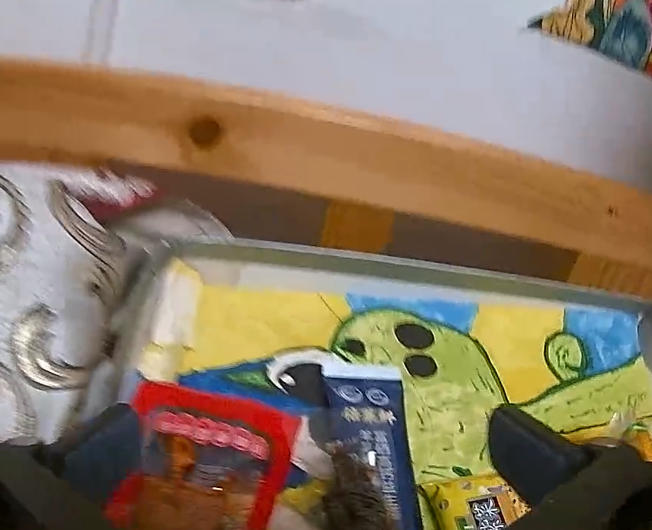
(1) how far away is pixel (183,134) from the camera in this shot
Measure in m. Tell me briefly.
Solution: The distance between the lens and pixel (183,134) is 0.336 m.
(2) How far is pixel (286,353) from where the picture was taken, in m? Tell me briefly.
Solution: In camera coordinates, pixel (286,353) has a depth of 0.326 m.
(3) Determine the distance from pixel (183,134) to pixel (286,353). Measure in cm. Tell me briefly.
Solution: The 3D distance between pixel (183,134) and pixel (286,353) comes to 14.6 cm.
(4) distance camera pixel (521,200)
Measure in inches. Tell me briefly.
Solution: Pixel (521,200) is at a depth of 14.6 in.
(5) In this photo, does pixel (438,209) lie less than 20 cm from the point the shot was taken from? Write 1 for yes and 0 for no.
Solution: 0
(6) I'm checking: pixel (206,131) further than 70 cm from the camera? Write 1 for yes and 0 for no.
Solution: 0
